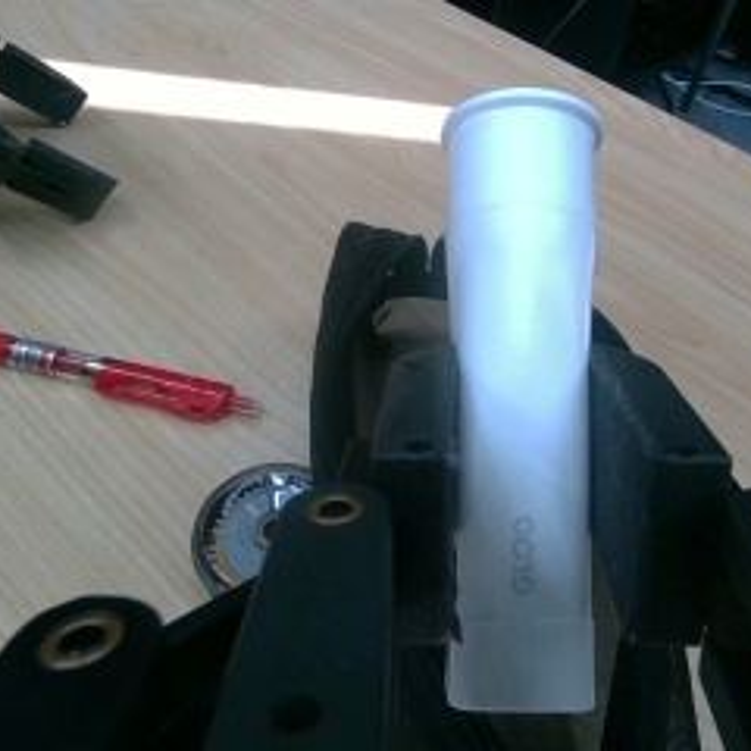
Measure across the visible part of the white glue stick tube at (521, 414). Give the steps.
Physical size ~ 9.6 cm
Edge pixels: (521, 89), (521, 711)
Size in pixels = 711 - 89 = 622 px
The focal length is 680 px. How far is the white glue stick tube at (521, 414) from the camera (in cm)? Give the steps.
Distance = focal length * physical size / size in pixels = 680 * 9.6 / 622 = 10.5 cm
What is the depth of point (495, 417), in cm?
10.0
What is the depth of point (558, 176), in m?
0.112
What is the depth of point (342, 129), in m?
0.395
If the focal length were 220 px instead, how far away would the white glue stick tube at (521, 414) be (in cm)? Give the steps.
Distance = focal length * physical size / size in pixels = 220 * 9.6 / 622 = 3.4 cm
